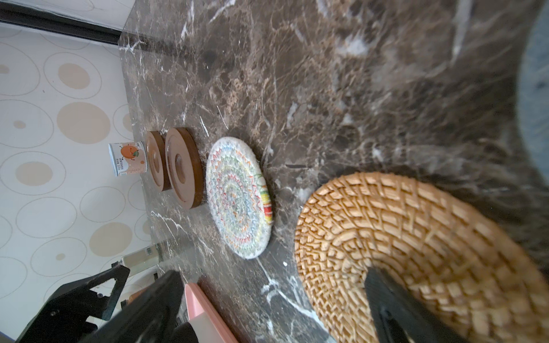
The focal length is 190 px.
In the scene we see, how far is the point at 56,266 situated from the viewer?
534 millimetres

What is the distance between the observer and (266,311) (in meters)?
0.184

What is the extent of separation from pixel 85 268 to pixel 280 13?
0.823 metres

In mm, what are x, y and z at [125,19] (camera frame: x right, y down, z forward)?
(-362, -341, 466)

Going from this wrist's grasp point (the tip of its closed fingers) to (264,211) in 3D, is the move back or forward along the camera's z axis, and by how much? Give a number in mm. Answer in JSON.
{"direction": "forward", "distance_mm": 53}

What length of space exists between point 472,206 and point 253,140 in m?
0.128

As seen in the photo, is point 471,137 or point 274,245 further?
point 274,245

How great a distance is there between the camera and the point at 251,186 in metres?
0.155

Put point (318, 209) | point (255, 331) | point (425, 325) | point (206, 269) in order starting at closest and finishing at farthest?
point (425, 325) < point (318, 209) < point (255, 331) < point (206, 269)

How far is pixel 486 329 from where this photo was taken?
0.068m

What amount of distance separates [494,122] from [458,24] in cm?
3.3

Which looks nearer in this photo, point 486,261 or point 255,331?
point 486,261

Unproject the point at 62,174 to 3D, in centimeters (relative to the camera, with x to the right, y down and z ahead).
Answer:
(-56.4, 1.2, 51.1)

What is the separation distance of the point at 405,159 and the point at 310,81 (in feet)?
0.204

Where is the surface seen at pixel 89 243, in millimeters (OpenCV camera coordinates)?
(-555, 206, 575)

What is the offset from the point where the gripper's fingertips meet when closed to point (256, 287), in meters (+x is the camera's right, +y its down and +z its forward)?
(-0.017, 0.059, 0.097)

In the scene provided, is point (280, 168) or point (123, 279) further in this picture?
point (123, 279)

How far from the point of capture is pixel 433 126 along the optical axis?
0.074 metres

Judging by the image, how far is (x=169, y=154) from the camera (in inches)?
11.70

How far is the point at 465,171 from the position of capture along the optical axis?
2.73 inches

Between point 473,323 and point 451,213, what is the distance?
0.039 m

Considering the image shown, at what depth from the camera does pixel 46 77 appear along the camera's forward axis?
1.534 ft

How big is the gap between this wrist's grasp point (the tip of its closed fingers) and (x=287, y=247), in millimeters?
53

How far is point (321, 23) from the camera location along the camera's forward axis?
99mm

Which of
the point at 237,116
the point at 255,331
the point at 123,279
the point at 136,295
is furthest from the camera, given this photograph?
the point at 136,295

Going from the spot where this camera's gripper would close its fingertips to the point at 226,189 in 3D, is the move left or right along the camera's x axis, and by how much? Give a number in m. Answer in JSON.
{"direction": "left", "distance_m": 0.045}

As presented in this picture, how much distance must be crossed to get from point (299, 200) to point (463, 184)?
8.1 cm
